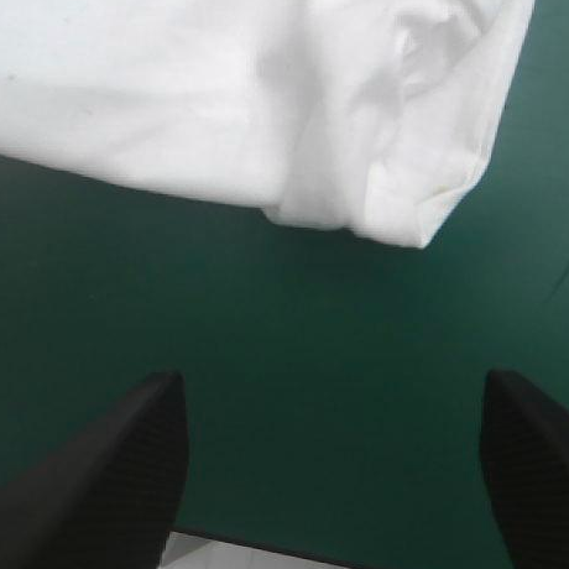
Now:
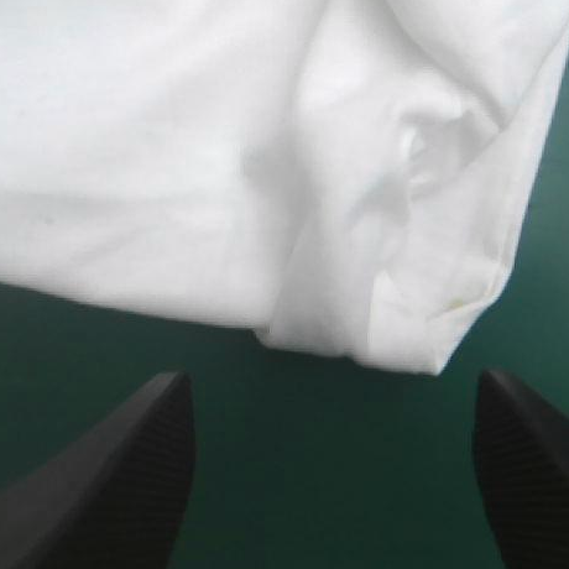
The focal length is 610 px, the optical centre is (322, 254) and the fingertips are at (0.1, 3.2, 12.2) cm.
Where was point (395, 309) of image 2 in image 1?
[388, 192]
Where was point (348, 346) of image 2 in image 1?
[347, 217]
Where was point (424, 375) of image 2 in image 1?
[411, 247]
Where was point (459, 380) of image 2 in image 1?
[440, 263]
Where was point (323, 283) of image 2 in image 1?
[327, 160]
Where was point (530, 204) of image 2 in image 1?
[505, 106]
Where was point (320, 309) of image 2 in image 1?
[325, 184]
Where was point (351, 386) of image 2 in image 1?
[348, 258]
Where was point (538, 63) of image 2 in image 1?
out of view
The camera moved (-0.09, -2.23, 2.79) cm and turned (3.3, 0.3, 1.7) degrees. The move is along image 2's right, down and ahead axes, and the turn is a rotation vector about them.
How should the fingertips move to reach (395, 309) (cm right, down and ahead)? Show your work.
Same point in image 1: (388, 192)
Lens distortion: small
Without the rotation = (388, 192) rotated by (-3.3, -0.3, -1.7) degrees = (383, 225)
Parallax in y = 225 - 309 = -84 px
Pixels from centre = 225 - 254 = -29 px
Depth = (focal length * move down - pixels from centre * move ahead) / parallax = (610 * (-2.23) - (-29) * 2.79) / (-84) = (-1360.3 - (-80.91)) / (-84) = -1279.39 / (-84) = 15.2 cm
Right of the camera = (x - centre x) * depth / focal length = (395 - 322) * 15.2 / 610 = 1.8 cm
Down from the camera = (y - centre y) * depth / focal length = (309 - 254) * 15.2 / 610 = 1.4 cm
Offset = (right, down, depth) - fingertips = (1.8, 1.4, 15.2) - (0.1, 3.2, 12.2) = (1.7, -1.8, 3.0) cm
Is that point where the fingertips would close? no
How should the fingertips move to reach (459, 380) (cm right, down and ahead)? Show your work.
Same point in image 1: (440, 263)
Lens distortion: small
Without the rotation = (440, 263) rotated by (-3.3, -0.3, -1.7) degrees = (438, 295)
Parallax in y = 295 - 380 = -85 px
Pixels from centre = 295 - 254 = 41 px
Depth = (focal length * move down - pixels from centre * move ahead) / parallax = (610 * (-2.23) - 41 * 2.79) / (-85) = (-1360.3 - 114.39) / (-85) = -1474.69 / (-85) = 17.3 cm
Right of the camera = (x - centre x) * depth / focal length = (459 - 322) * 17.3 / 610 = 3.9 cm
Down from the camera = (y - centre y) * depth / focal length = (380 - 254) * 17.3 / 610 = 3.6 cm
Offset = (right, down, depth) - fingertips = (3.9, 3.6, 17.3) - (0.1, 3.2, 12.2) = (3.8, 0.4, 5.1) cm
Is that point where the fingertips would close? no
